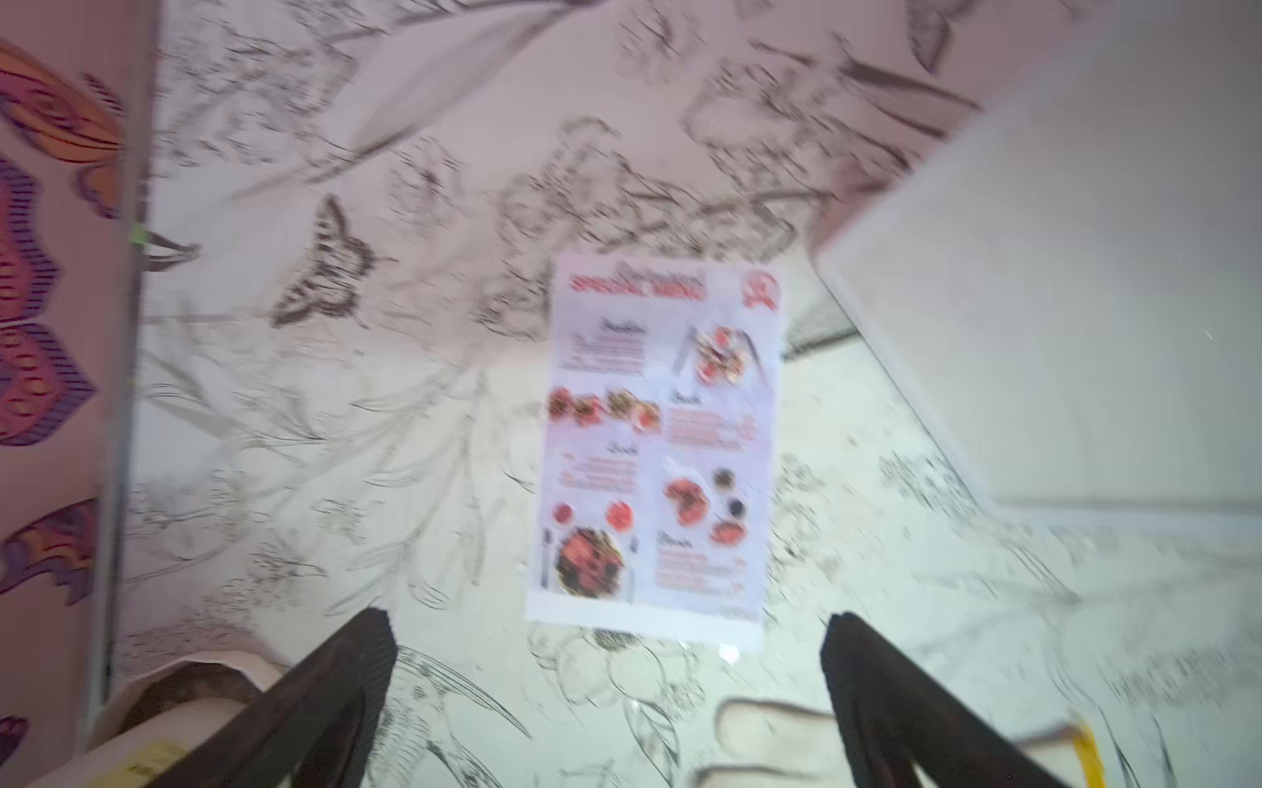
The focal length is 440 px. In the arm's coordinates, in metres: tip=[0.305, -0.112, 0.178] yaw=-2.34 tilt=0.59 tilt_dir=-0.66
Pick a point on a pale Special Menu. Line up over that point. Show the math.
Pale Special Menu: pixel (654, 480)
Spot straight below the gripper: (630, 511)
Gap right in the picture ≈ 0.015 m
Gap up in the picture ≈ 0.017 m
Picture right, in the arm's axes = (cos(yaw), sin(yaw)) = (cos(-2.34), sin(-2.34)) = (-0.696, -0.718)
Picture up, in the arm's axes = (-sin(yaw), cos(yaw)) = (0.718, -0.696)
Move = gap right · picture right + gap up · picture up = 0.015 · (-0.696, -0.718) + 0.017 · (0.718, -0.696) = (0.002, -0.023) m
Target = tip + move = (0.305, -0.112) + (0.002, -0.023) = (0.307, -0.135) m
Length of the move = √(0.002² + (-0.023)²) = 0.023 m
Lined up to begin with (within 0.02 m)? 0.023 ≥ 0.02, so no
